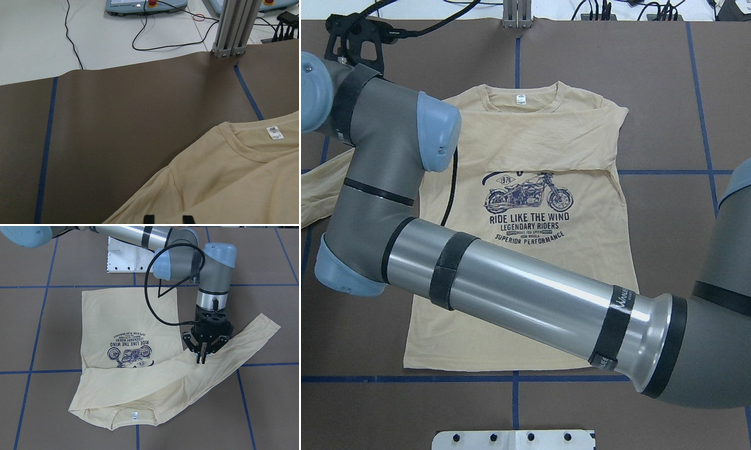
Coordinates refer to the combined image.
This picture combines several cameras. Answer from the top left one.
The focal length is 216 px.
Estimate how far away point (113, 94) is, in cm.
45.6
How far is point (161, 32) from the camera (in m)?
0.727
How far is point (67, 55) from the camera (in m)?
0.695
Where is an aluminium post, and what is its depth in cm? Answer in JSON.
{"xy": [231, 28], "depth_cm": 42.3}
